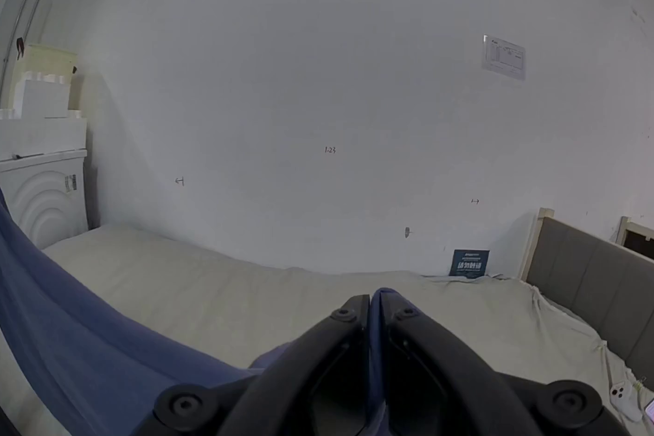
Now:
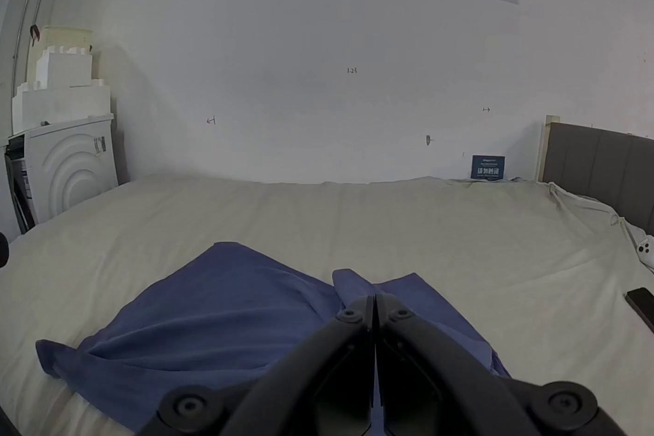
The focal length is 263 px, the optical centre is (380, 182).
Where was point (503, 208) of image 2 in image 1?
[476, 330]
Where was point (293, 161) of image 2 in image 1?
[260, 239]
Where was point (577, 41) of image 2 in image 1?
[583, 122]
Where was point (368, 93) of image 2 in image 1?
[346, 178]
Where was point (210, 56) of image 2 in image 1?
[184, 111]
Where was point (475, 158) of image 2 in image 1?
[457, 253]
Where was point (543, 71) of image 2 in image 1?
[543, 158]
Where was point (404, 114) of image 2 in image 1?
[383, 204]
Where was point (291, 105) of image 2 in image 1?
[262, 181]
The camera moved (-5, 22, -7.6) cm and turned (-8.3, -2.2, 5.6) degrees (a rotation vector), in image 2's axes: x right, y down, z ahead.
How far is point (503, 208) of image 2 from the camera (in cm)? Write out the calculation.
Same point in image 1: (476, 330)
Lens distortion: too large to triangulate
Estimated depth ≈ 77.6 cm
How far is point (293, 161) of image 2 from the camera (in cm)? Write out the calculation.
Same point in image 1: (260, 239)
Lens distortion: too large to triangulate
Estimated depth ≈ 108.7 cm
